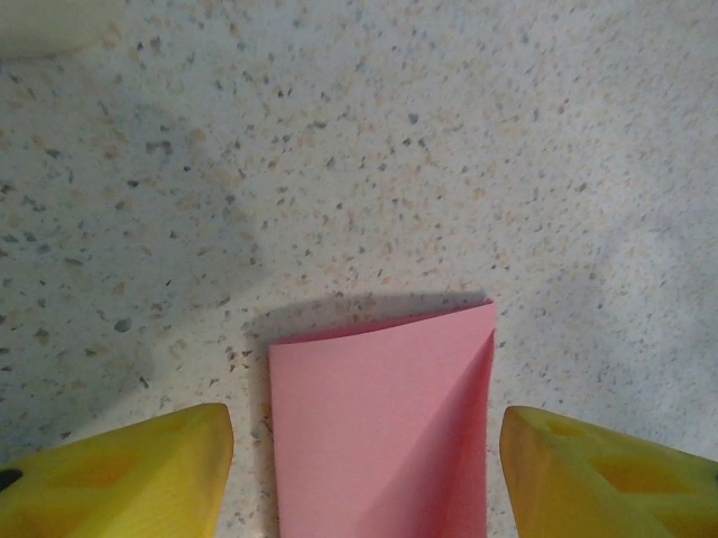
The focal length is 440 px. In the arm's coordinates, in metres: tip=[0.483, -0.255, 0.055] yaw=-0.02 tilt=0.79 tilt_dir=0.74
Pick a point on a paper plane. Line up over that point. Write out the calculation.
Paper plane: at (381, 437)
Spot straight below the gripper: (287, 392)
Error right in the picture ≈ 0.034 m
Error up in the picture ≈ -0.020 m
Picture right, in the arm's axes = (cos(yaw), sin(yaw)) = (cos(-0.02), sin(-0.02)) = (1.000, -0.020)
Picture up, in the arm's axes = (-sin(yaw), cos(yaw)) = (0.020, 1.000)
Move = error right · picture right + error up · picture up = 0.034 · (1.000, -0.020) + (-0.020) · (0.020, 1.000) = (0.034, -0.021) m
Goal = tip + move = (0.483, -0.255) + (0.034, -0.021) = (0.517, -0.276) m
Length of the move = √(0.034² + (-0.021)²) = 0.040 m
Already lined up (within 0.02 m)? 0.040 ≥ 0.02, so no
